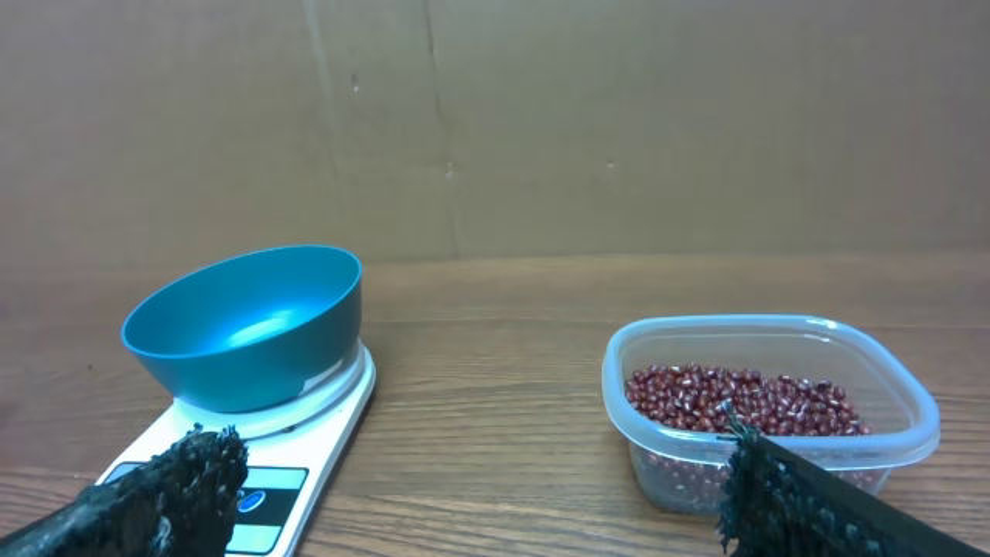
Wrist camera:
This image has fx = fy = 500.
Query: Along the horizontal axis, is the end effector left of the blue bowl at (249,325)?
Result: no
Query: which way should the gripper go, right or left, to give the white scale at (297,433) more room?
Result: right
Query: Does moving the gripper forward 10 cm result in the fingertips passing the white scale at (297,433)?
Result: no
